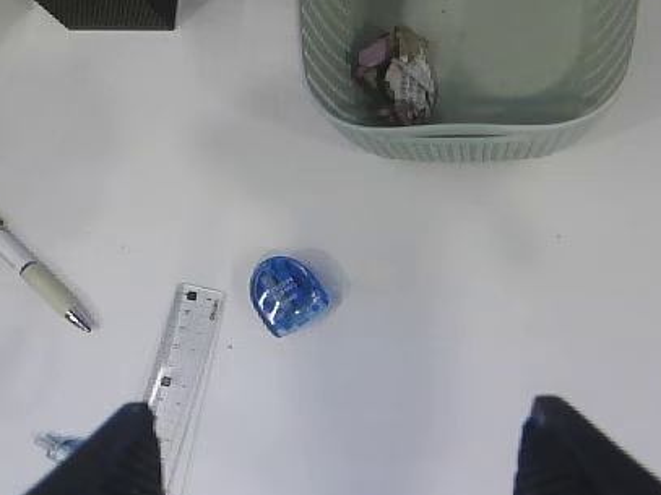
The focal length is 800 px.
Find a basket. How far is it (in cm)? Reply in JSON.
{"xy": [523, 2], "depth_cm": 44.7}
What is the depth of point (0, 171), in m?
0.492
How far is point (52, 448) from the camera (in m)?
0.450
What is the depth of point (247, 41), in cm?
47.7
